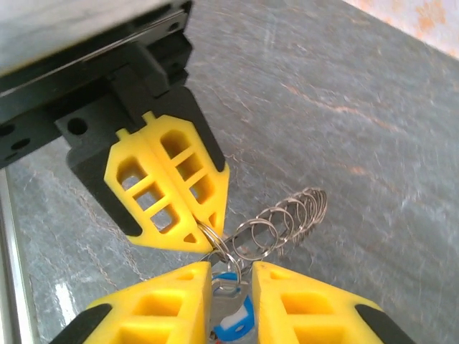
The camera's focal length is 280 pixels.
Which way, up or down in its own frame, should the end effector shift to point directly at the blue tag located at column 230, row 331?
The gripper should go down.
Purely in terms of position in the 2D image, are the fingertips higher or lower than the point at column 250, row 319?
In the 2D image, the fingertips appear higher than the point at column 250, row 319.
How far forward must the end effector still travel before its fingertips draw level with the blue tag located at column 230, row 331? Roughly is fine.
It's 3 centimetres.
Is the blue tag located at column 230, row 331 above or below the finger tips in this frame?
In the frame, the blue tag located at column 230, row 331 is below the finger tips.
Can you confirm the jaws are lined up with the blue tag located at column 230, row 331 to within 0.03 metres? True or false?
false
